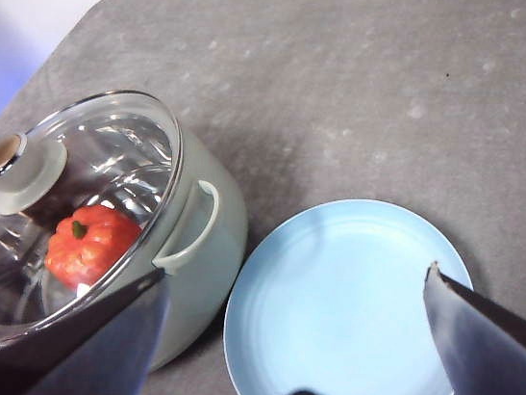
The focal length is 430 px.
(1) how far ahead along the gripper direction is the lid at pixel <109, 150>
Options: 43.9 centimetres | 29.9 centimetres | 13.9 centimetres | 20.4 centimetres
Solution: 29.9 centimetres
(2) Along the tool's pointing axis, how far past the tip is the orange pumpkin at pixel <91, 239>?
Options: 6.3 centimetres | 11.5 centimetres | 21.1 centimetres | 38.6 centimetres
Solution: 21.1 centimetres
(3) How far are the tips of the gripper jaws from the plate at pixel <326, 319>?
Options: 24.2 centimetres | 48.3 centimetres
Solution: 24.2 centimetres
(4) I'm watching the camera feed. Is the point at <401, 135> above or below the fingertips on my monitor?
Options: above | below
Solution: above
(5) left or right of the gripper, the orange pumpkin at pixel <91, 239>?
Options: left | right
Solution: left
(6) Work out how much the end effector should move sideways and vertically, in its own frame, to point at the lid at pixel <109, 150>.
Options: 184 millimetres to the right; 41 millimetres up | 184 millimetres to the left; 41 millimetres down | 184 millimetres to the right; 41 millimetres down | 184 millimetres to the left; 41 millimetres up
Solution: 184 millimetres to the left; 41 millimetres down
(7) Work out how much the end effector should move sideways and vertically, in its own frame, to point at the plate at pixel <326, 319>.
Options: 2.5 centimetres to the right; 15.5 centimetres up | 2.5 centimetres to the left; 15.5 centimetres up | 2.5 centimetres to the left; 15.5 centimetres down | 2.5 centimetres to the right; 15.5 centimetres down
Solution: 2.5 centimetres to the right; 15.5 centimetres down
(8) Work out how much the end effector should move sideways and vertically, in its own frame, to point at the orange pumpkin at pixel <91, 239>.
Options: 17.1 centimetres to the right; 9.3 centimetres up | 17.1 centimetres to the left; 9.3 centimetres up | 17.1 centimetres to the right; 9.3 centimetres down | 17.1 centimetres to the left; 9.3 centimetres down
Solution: 17.1 centimetres to the left; 9.3 centimetres down
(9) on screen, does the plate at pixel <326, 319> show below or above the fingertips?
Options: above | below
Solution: below
